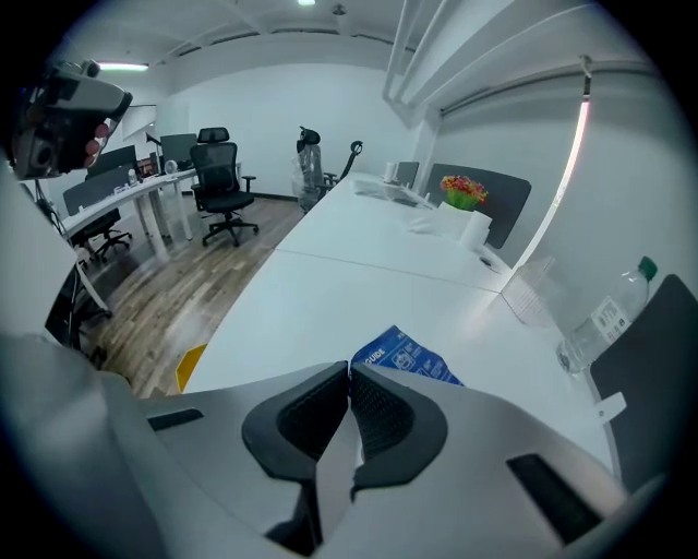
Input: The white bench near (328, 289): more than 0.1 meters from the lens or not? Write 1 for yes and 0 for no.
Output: 1
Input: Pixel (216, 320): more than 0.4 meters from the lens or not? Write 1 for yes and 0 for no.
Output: 1
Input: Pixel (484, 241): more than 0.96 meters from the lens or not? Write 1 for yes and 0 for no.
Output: 0
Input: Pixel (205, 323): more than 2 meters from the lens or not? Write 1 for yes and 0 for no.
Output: 0
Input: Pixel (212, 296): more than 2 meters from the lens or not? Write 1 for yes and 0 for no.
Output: 0
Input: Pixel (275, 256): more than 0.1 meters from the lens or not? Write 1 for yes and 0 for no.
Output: 1
